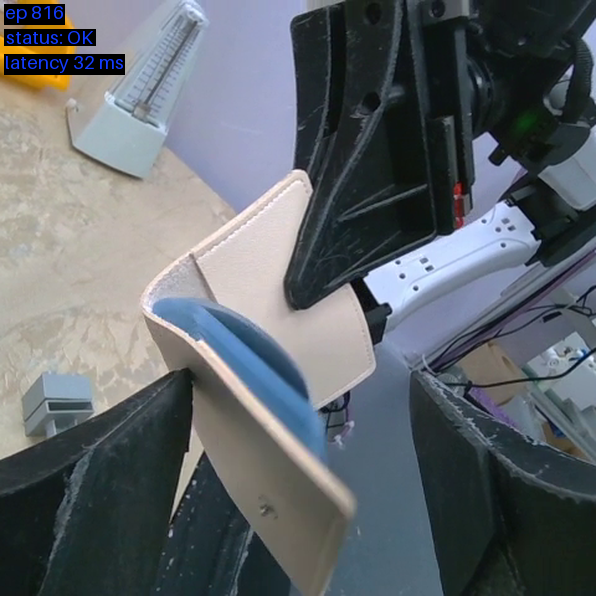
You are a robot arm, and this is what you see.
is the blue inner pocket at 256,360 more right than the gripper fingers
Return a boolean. False
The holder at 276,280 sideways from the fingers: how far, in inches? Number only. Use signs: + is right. -0.4
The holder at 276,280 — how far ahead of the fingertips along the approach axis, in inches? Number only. 1.7
